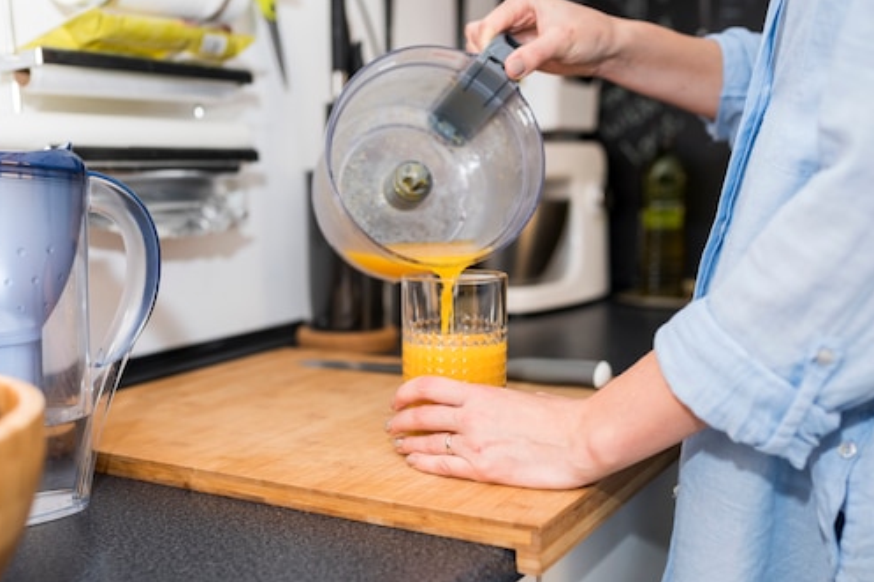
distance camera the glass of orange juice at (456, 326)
1265 mm.

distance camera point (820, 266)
1014 mm.

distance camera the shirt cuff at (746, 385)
1043 mm.

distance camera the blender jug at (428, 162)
1303 mm.

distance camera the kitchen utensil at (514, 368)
1442 mm.

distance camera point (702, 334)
1058 mm.

